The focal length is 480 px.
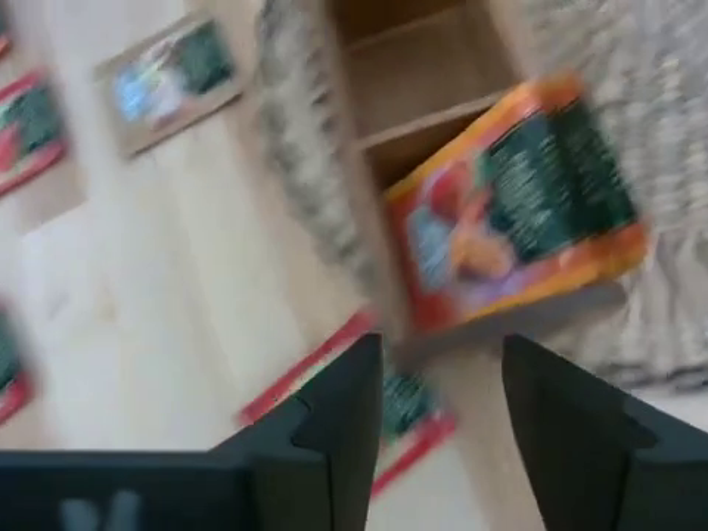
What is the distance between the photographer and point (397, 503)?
19.4 cm

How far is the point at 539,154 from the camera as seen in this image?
144mm

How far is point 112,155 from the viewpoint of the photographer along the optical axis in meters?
0.279

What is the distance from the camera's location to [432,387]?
0.656ft

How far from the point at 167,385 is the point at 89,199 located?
0.116 meters

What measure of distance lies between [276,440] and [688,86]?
229 mm

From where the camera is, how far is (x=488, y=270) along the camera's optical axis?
6.02 inches

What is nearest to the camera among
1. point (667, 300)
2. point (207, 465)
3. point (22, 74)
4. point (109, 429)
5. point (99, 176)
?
point (207, 465)

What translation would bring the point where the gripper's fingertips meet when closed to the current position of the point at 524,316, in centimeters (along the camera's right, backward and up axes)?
(2.8, -2.3, 0.5)

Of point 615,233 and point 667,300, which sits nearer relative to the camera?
point 615,233

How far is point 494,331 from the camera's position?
0.132m

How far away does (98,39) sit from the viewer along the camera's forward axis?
304 mm

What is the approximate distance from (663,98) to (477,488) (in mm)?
185

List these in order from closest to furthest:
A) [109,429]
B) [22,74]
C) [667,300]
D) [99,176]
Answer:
[667,300] < [109,429] < [99,176] < [22,74]

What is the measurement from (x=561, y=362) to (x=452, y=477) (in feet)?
0.411

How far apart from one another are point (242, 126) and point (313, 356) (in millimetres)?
129

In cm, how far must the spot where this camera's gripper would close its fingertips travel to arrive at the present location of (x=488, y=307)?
5.0

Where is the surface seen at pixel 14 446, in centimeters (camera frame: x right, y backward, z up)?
(-16.7, -24.9, -8.9)

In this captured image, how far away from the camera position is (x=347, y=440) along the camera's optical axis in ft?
0.226

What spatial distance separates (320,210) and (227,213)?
5.1 centimetres

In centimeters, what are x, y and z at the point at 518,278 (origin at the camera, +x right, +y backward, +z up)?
(5.1, -14.5, -0.4)

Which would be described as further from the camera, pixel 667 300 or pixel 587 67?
pixel 587 67

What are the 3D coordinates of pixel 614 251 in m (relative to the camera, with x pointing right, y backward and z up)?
(0.075, -0.131, 0.004)

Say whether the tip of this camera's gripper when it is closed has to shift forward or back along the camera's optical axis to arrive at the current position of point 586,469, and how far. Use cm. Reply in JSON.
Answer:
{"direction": "back", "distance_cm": 4.2}

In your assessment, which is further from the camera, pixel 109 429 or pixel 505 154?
pixel 109 429

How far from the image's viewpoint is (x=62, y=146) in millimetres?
289

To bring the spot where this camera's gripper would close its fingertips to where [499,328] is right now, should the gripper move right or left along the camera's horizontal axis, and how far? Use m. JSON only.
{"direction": "right", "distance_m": 0.021}
